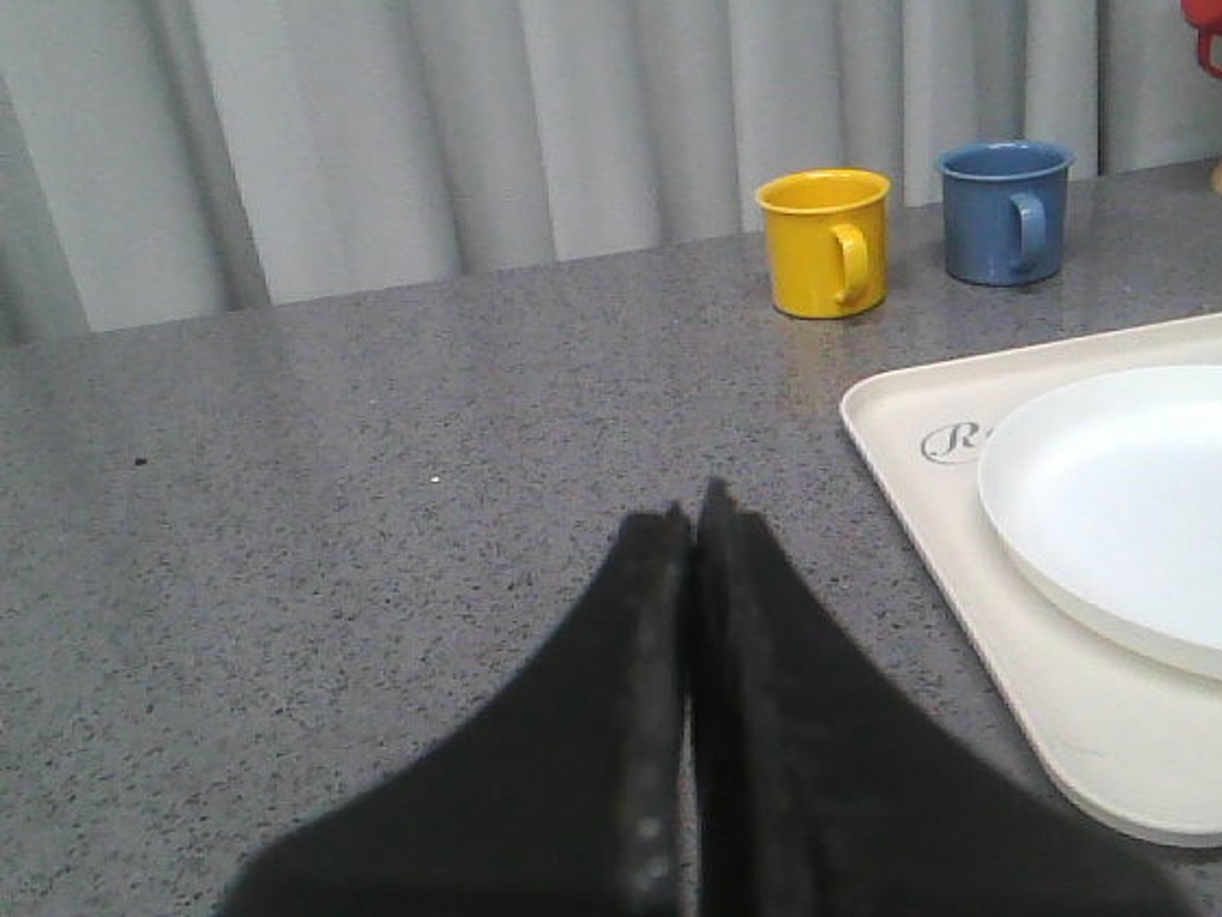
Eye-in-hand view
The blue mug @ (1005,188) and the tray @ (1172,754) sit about 14 in from each other.
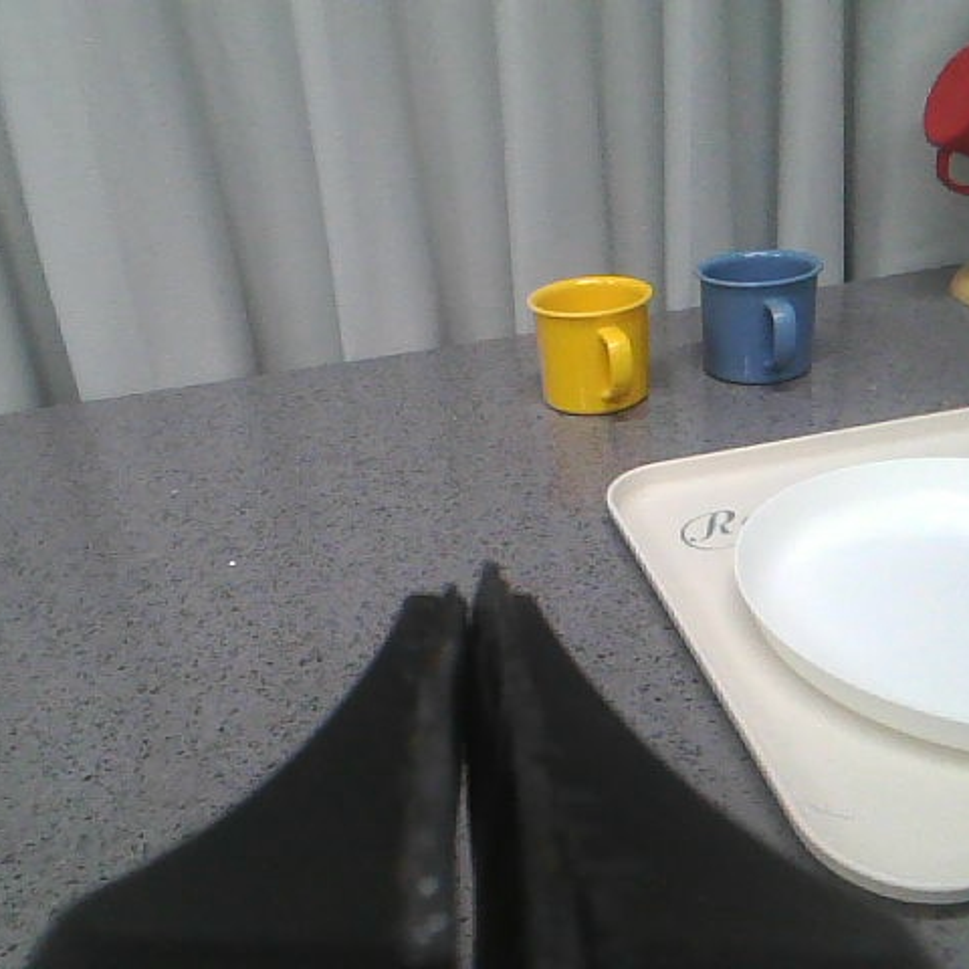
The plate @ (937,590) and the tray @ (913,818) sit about 5 in from each other.
